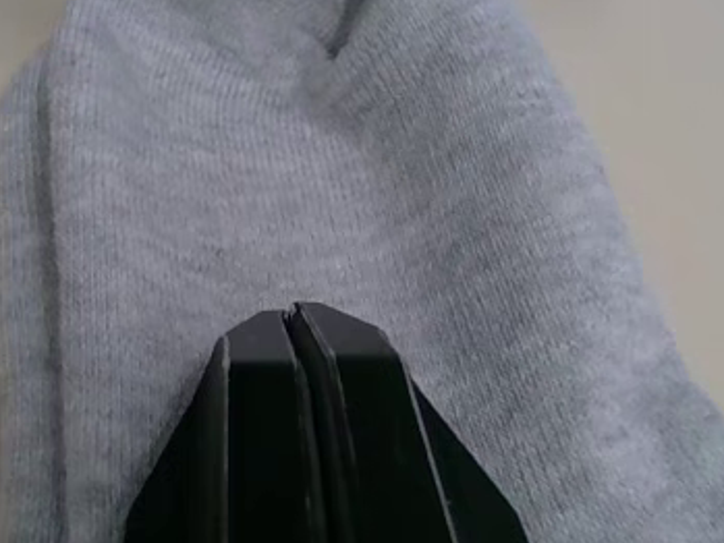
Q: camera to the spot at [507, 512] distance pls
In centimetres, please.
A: Close to 6.8 cm.
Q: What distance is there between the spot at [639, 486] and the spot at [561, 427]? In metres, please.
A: It's about 0.010 m.
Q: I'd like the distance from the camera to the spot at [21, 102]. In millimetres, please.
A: 111 mm from the camera.
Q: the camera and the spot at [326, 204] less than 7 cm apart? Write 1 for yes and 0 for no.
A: 0
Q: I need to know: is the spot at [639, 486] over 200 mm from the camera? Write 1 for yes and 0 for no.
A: 0
